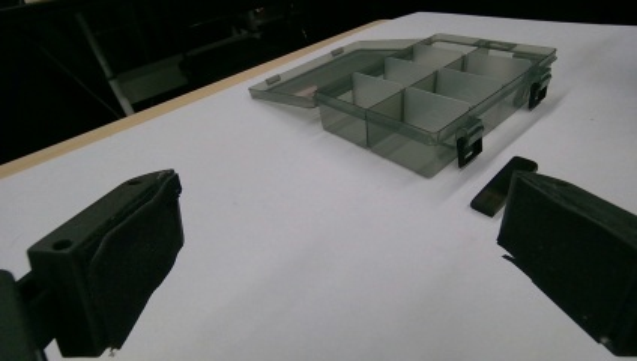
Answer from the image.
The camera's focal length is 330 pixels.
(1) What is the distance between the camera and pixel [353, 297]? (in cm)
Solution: 17.8 cm.
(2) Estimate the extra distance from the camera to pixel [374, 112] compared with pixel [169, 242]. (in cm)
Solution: 17.0 cm.
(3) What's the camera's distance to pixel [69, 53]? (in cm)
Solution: 136.8 cm.
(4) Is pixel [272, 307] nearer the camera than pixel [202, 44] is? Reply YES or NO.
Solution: YES.
